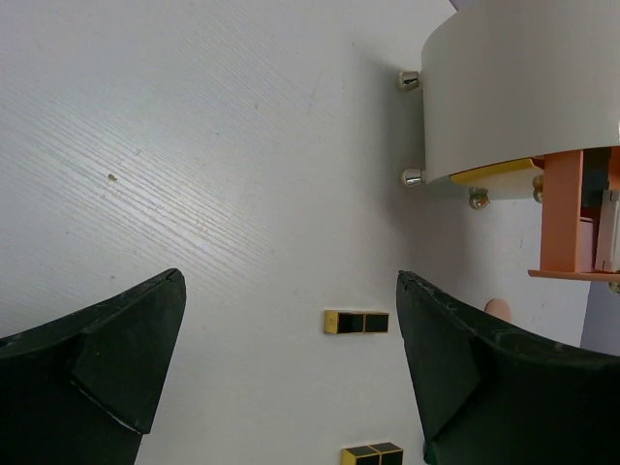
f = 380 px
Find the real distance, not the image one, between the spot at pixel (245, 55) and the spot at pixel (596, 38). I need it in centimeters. 30 centimeters
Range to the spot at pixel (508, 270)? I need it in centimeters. 61 centimeters
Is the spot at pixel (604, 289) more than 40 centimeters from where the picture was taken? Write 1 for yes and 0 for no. 1
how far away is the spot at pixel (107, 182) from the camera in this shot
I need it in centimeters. 30 centimeters
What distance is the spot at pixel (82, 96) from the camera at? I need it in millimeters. 293 millimeters
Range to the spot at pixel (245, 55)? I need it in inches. 15 inches
